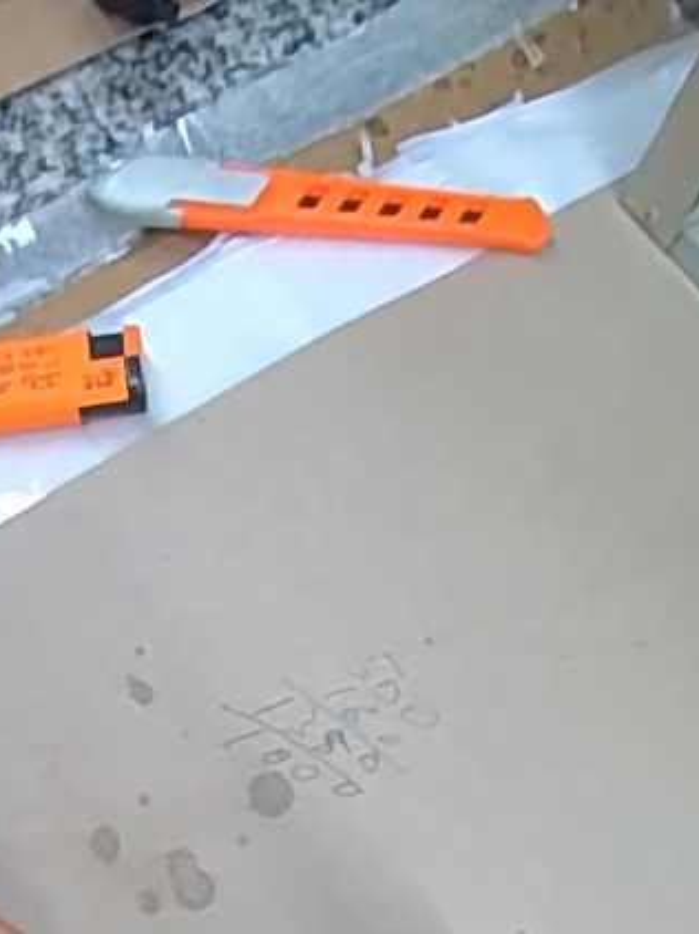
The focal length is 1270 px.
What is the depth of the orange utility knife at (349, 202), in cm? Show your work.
Edge pixels: (90, 187), (547, 219)
True size across the view ≈ 12.3 cm
Size in pixels = √((547 − 90)² + (219 − 187)²) = 458 px
Depth = focal length × true size ÷ size in pixels = 1270 × 12.3 ÷ 458 = 34.1 cm
